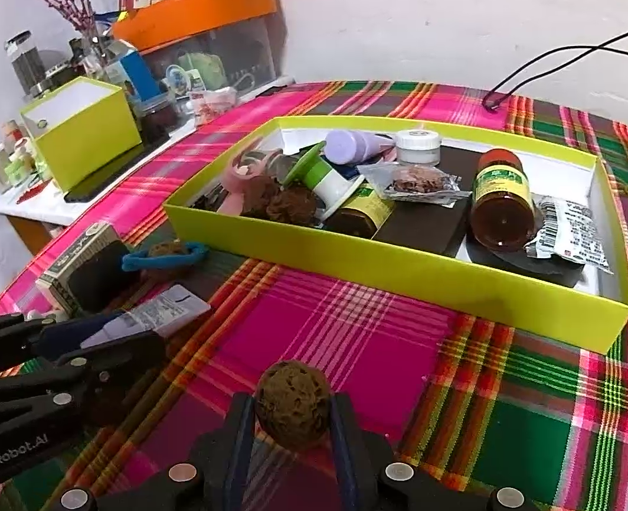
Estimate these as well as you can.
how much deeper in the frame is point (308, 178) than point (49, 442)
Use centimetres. approx. 10.5 cm
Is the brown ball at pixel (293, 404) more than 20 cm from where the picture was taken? no
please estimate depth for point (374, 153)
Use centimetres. approx. 22.9 cm
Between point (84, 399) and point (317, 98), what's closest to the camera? point (84, 399)
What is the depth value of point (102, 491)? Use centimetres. approx. 12.1 cm
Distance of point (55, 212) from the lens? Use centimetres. approx. 40.9 cm
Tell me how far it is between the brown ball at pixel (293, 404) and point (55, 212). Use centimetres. approx. 47.3 cm
